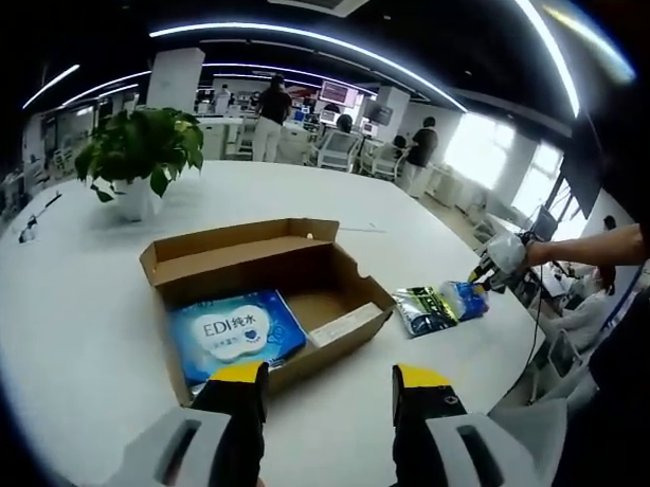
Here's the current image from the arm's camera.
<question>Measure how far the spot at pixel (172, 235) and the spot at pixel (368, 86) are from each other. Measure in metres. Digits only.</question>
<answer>6.520</answer>
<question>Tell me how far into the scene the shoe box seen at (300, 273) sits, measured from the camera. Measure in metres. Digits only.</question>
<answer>0.369</answer>
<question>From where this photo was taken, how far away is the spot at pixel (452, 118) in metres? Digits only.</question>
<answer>4.097</answer>
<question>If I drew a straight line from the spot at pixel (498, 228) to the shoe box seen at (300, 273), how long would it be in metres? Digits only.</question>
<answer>2.179</answer>
